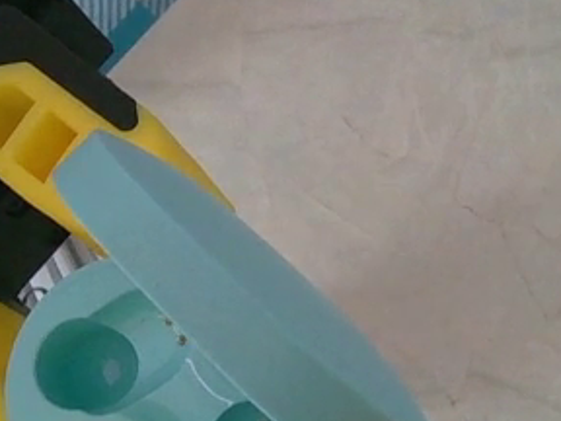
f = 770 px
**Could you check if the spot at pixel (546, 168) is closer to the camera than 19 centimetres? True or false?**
False

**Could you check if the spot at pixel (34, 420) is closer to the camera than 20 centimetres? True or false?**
True

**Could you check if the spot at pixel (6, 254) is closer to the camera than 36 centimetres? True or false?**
True

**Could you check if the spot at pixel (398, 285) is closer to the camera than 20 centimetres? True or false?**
False

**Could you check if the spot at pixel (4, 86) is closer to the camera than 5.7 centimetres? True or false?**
False

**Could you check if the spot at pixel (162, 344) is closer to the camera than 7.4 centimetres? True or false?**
False

